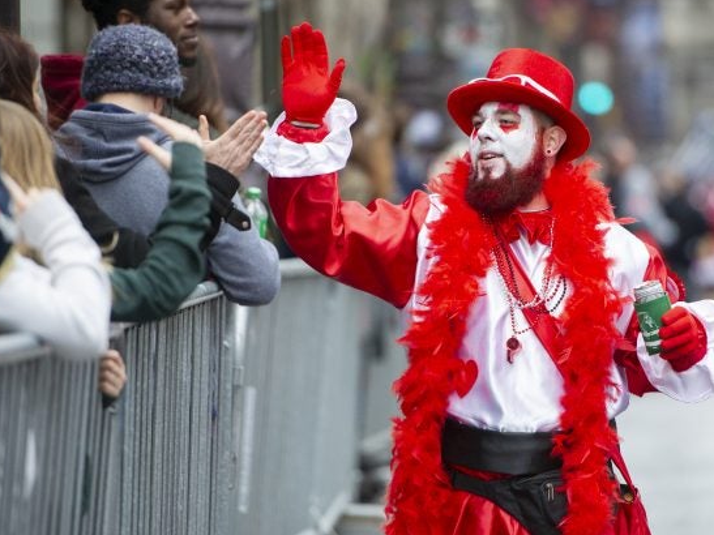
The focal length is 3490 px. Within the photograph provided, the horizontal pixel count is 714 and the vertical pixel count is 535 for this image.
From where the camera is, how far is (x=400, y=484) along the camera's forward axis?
29.5 feet

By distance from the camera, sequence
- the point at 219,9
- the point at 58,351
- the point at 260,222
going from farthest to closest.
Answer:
the point at 219,9, the point at 260,222, the point at 58,351

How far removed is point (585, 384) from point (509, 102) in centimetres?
83

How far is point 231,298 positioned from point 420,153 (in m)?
26.3

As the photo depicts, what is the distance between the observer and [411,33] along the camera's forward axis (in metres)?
38.6

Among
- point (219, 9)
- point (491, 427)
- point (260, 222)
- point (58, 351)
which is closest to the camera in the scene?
point (58, 351)

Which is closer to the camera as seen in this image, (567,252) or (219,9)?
(567,252)

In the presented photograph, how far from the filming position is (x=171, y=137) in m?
8.49

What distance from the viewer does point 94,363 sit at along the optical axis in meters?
7.35

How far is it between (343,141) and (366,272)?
0.38 metres

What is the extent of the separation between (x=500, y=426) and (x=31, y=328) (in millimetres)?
2370

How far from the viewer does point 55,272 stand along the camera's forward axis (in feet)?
22.6

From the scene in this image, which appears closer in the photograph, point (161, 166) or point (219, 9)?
point (161, 166)

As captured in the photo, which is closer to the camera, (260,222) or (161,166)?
(161,166)

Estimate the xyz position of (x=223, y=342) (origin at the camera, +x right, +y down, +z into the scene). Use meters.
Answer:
(-0.38, 0.21, 9.88)

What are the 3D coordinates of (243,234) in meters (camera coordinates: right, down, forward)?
(-0.29, -0.09, 9.04)

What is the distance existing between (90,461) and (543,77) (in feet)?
7.20

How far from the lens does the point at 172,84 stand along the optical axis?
9295 millimetres

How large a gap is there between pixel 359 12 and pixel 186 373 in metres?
34.8

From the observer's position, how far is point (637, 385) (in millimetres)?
9394

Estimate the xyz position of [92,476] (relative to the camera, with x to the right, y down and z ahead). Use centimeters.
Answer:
(-56, 45, 743)

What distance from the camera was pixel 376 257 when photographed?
8.96 meters

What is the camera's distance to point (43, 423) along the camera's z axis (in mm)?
6789
